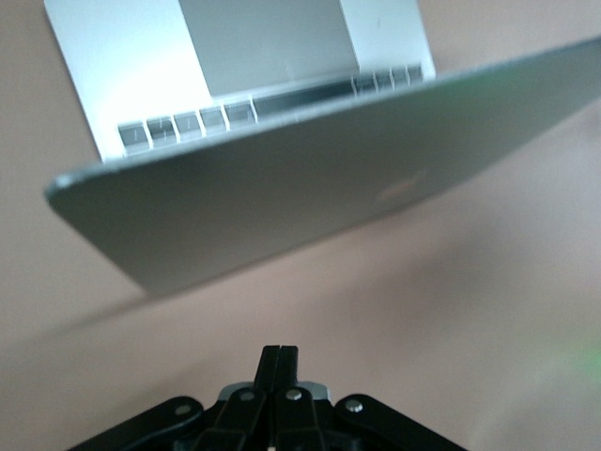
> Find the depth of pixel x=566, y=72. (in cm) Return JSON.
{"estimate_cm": 18.3}
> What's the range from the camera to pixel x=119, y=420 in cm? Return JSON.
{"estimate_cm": 24.8}
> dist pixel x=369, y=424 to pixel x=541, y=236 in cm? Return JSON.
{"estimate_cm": 40.6}
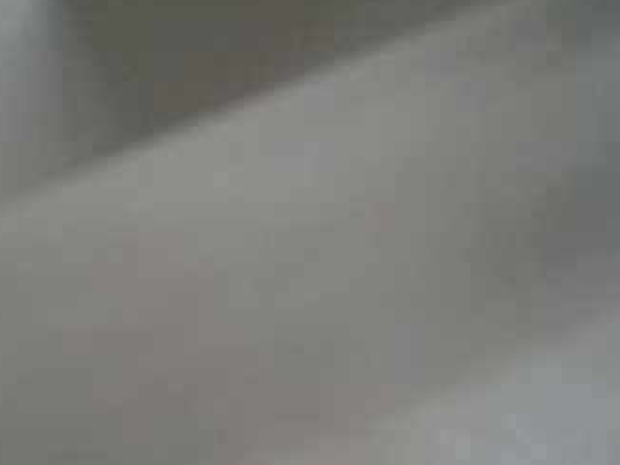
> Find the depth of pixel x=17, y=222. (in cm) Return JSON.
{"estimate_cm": 30.7}
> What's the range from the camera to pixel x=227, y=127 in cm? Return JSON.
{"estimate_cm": 32.2}
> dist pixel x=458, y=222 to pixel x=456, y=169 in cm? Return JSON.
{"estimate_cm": 2.7}
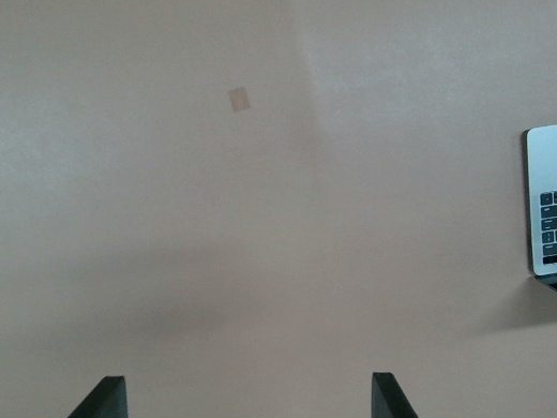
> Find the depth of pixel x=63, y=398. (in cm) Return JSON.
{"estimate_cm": 62.5}
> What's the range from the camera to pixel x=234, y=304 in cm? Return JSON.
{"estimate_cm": 60.2}
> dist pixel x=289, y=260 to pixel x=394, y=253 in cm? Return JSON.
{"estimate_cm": 15.0}
